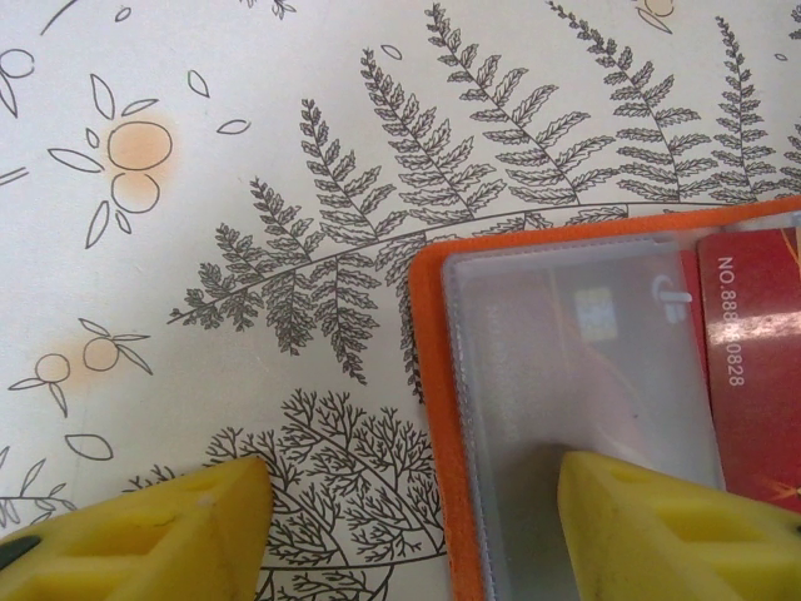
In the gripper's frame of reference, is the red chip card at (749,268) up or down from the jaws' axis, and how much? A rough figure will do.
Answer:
Up: 33 millimetres
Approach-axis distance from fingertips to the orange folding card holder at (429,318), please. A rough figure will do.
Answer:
20 millimetres
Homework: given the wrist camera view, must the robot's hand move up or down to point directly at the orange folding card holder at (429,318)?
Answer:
Up
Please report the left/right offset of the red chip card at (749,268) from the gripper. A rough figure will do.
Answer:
Right: 71 millimetres
